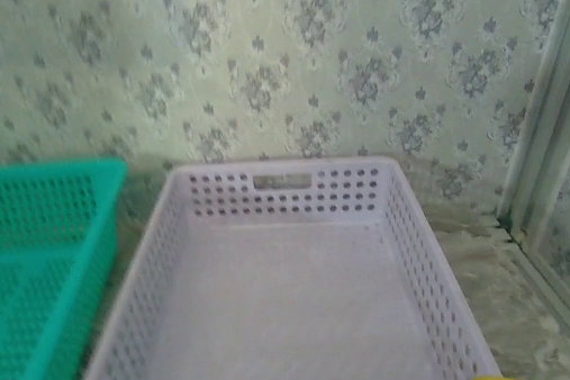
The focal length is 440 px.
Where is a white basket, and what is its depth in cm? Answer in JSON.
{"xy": [291, 342], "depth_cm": 39.0}
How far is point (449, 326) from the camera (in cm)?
31.9
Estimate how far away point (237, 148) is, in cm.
51.5
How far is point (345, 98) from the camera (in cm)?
47.9
